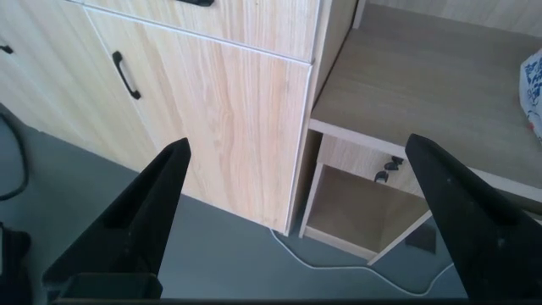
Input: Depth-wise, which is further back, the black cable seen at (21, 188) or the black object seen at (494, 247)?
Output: black cable
